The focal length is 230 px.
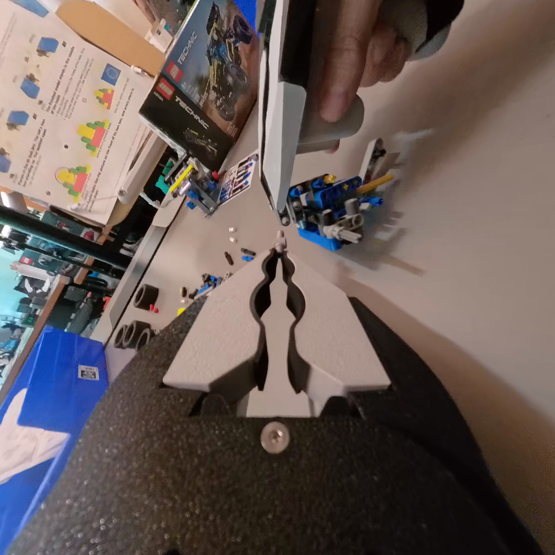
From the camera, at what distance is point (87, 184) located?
41.5 centimetres

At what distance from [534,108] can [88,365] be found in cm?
61.3

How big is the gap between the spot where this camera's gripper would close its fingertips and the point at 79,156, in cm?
47.8

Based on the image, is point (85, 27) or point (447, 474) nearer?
point (447, 474)

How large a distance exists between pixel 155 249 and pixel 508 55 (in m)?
0.57

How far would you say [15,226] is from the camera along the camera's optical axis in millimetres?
640

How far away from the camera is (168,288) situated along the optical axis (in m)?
0.39

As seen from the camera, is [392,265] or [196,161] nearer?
[392,265]

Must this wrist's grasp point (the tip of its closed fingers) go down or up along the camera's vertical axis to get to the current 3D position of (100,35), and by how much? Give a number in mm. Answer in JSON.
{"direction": "up", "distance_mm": 407}

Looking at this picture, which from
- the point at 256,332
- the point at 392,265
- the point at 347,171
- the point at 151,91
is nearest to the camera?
the point at 256,332

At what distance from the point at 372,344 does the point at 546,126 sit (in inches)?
6.19

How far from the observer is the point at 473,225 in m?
0.13

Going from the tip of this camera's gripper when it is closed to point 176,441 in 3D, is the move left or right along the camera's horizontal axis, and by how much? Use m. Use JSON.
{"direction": "left", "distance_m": 0.021}

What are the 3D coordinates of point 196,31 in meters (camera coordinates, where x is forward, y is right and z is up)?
(0.360, -0.125, 0.381)

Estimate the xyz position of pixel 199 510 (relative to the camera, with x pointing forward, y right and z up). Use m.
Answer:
(0.040, -0.014, -0.040)

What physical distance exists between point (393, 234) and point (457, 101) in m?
0.11

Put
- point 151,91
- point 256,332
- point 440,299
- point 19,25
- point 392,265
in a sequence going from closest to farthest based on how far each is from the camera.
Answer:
point 256,332
point 440,299
point 392,265
point 151,91
point 19,25

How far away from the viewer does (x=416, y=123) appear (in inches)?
7.05

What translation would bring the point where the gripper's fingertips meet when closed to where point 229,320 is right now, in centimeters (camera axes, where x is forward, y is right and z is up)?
(-6.8, -1.7, -3.0)

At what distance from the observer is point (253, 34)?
1.381 ft

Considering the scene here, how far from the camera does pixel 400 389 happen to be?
0.208 ft

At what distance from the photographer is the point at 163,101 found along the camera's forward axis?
35.0 centimetres

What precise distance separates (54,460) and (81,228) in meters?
1.73

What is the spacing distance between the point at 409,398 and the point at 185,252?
0.39 m

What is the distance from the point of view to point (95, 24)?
403mm

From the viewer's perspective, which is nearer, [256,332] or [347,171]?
[256,332]

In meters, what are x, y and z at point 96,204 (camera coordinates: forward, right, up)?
(0.420, -0.327, 0.132)
